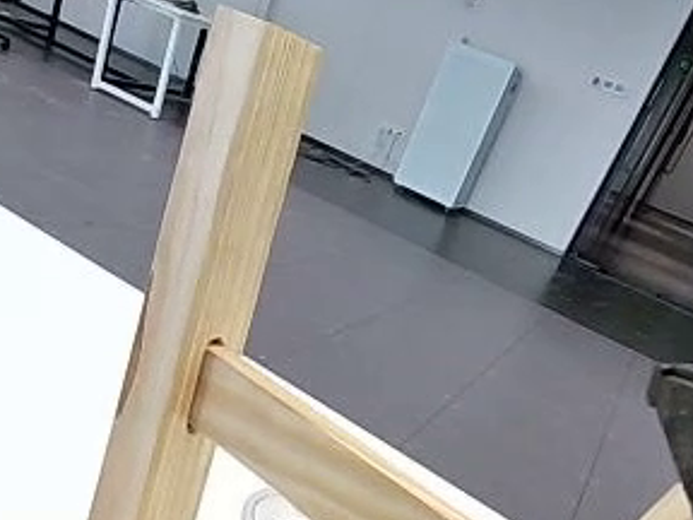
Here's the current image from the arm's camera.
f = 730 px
How far into the scene is point column 672, row 504, counting from the camera?
A) 5 inches
B) 4 inches
C) 3 inches

A

How far into the scene is point column 169, row 487, counting from the camera?
A) 8 inches
B) 4 inches

A

How far into the scene is point column 277, row 487, counting from the camera?
A) 17 inches
B) 8 inches

B

How far into the scene is point column 131, row 367, counting from the camera?
A) 4 inches
B) 8 inches

B

How far into the scene is point column 241, row 417, counting from the camera?
A) 8 inches
B) 12 inches

A

How far into the scene is point column 196, row 143, counting from the camera?
A) 17 inches
B) 8 inches
C) 4 inches
D) 2 inches

B

